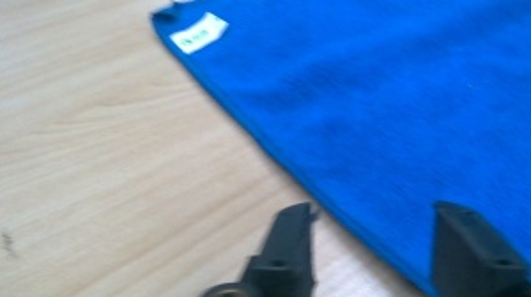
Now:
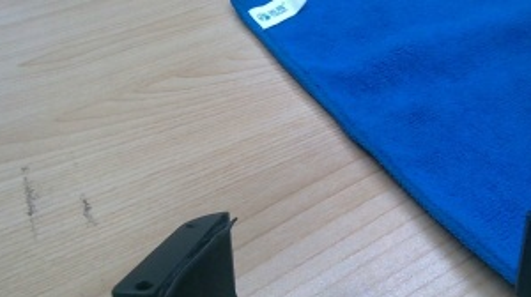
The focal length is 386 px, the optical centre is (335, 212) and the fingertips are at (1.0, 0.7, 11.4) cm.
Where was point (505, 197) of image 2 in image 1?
[410, 198]
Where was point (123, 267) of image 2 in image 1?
out of view
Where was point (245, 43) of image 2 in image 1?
[168, 68]
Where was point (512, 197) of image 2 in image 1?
[416, 198]
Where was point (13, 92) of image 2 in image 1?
out of view
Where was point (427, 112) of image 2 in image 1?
[340, 124]
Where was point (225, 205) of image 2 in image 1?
[147, 228]
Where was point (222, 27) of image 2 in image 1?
[146, 54]
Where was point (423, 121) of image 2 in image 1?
[336, 132]
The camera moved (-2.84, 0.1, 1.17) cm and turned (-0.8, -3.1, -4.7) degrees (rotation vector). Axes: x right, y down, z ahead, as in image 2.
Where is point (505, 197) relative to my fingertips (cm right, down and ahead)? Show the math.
Same point in image 1: (410, 198)
Lens distortion: small
With the camera's turn undone = (410, 198) rotated by (0.8, 3.1, 4.7) degrees = (433, 200)
Shift in x = 433 - 505 = -72 px
Pixels from centre = 433 - 335 = 98 px
Depth = (focal length × move right - pixels from centre × move ahead) / shift = (386 × (-2.84) - 98 × 1.17) / (-72) = (-1096.24 - 114.66) / (-72) = -1210.9 / (-72) = 16.8 cm
Right of the camera = (x - centre x) × depth / focal length = (505 - 335) × 16.8 / 386 = 7.4 cm
Down from the camera = (y - centre y) × depth / focal length = (197 - 212) × 16.8 / 386 = -0.7 cm
From the fingertips = (right, down, depth) - fingertips = (7.4, -0.7, 16.8) - (1.0, 0.7, 11.4) = (6.4, -1.4, 5.4) cm
Would the fingertips close on that exact spot? no
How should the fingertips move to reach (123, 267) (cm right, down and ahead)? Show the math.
Same point in image 1: out of view, so can't triangulate
Depth by eye ≈ 14.9 cm
Right of the camera = (x - centre x) × depth / focal length = (123 - 335) × 14.9 / 386 = -8.2 cm
Down from the camera = (y - centre y) × depth / focal length = (267 - 212) × 14.9 / 386 = 2.1 cm
From the fingertips = (right, down, depth) - fingertips = (-8.2, 2.1, 14.9) - (1.0, 0.7, 11.4) = (-9.2, 1.4, 3.5) cm
Would the fingertips close on that exact spot? no
